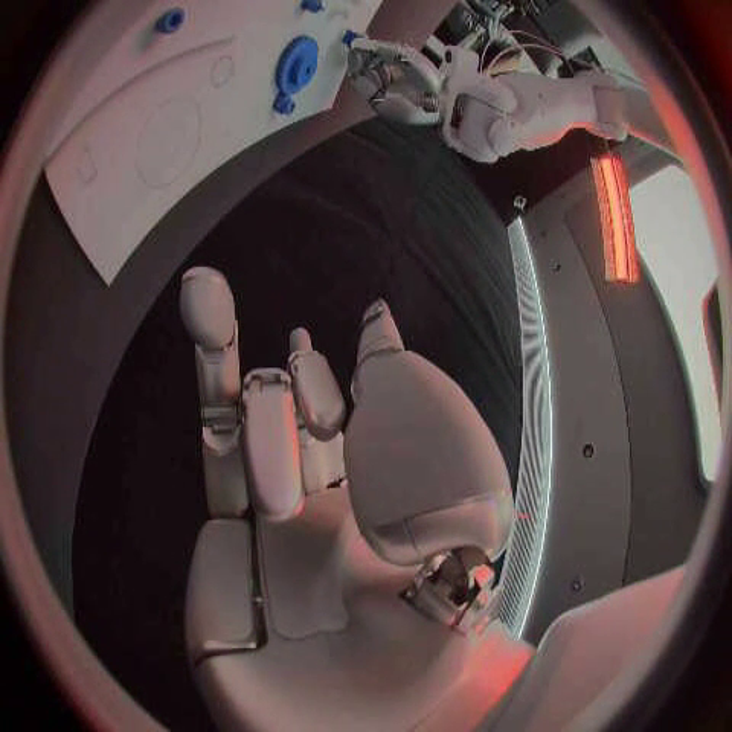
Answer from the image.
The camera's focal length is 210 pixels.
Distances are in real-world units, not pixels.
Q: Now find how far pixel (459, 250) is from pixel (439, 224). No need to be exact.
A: 7 in
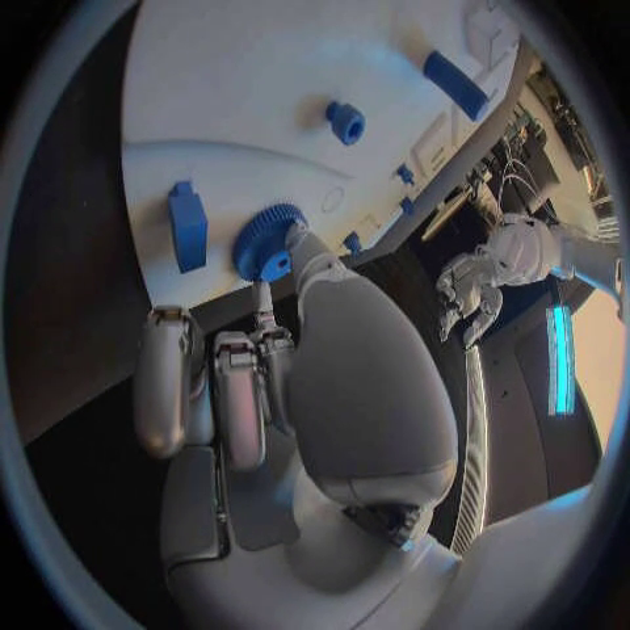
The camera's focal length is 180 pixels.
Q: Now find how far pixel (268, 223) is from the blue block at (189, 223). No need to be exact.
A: 2 in
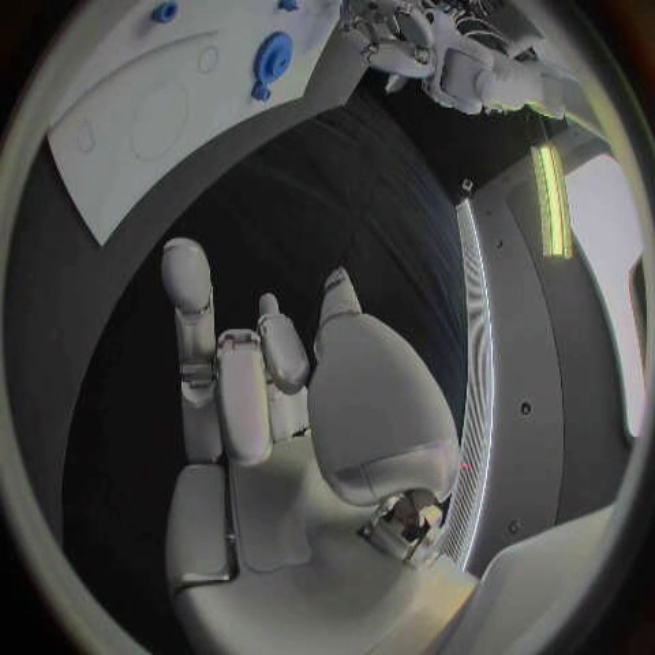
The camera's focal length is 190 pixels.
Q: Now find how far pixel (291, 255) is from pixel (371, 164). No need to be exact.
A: 38 in
